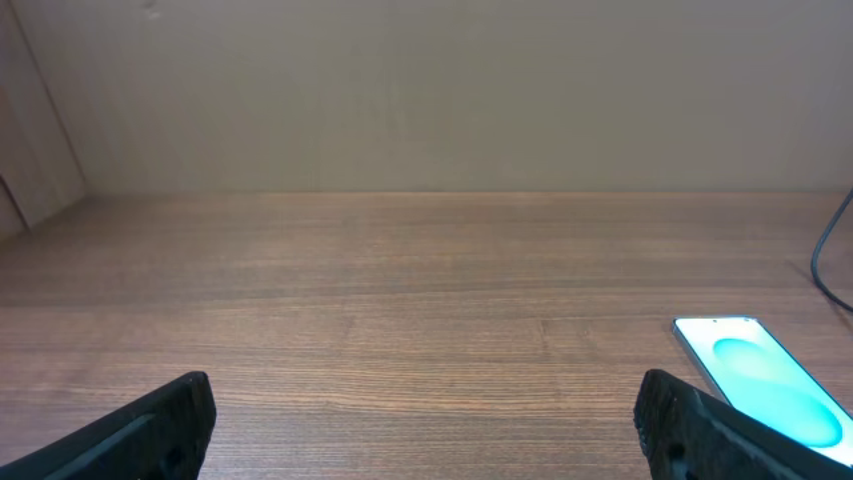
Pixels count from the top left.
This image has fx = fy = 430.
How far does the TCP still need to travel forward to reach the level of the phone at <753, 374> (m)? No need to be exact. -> Roughly 0.17 meters.
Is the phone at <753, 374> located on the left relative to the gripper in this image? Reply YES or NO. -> NO
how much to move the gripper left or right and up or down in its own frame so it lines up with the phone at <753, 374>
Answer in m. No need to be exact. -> 0.24 meters right / 0.15 meters down.
